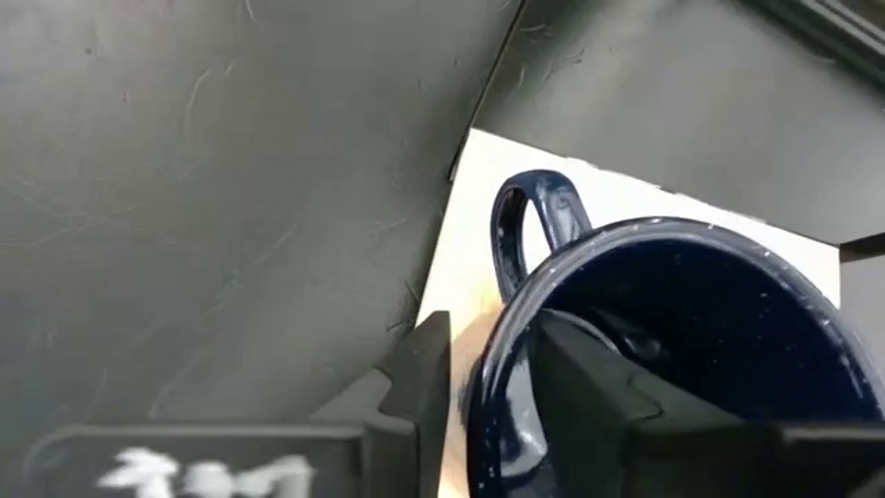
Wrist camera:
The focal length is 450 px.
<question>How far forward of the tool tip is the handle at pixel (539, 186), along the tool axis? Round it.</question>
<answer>3 centimeters.</answer>
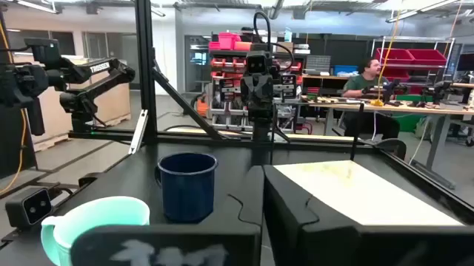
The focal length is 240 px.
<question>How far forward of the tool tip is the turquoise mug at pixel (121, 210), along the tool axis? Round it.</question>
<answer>13 centimeters.</answer>
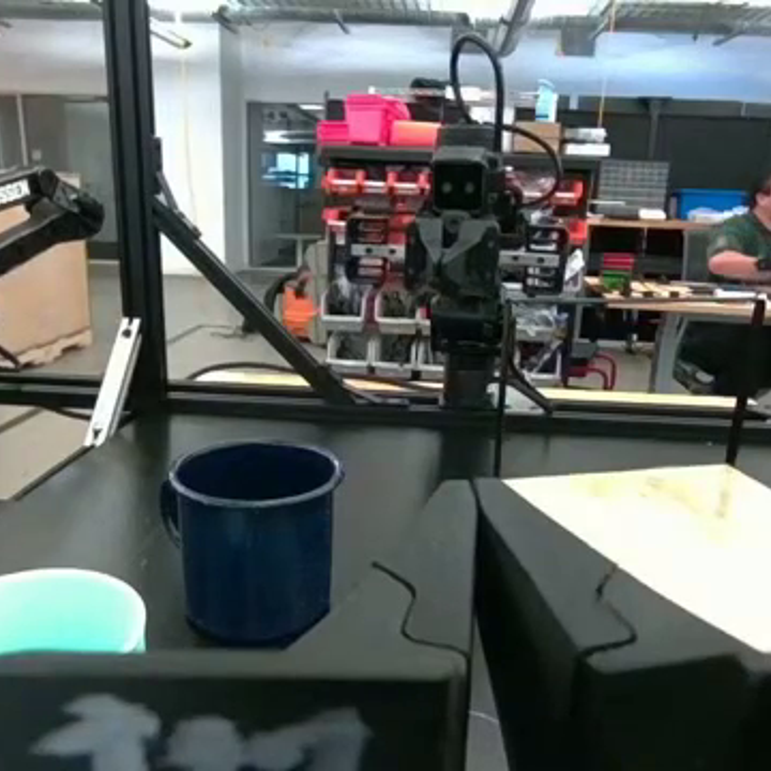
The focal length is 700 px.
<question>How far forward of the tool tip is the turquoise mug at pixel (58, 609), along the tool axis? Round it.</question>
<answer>13 centimeters.</answer>
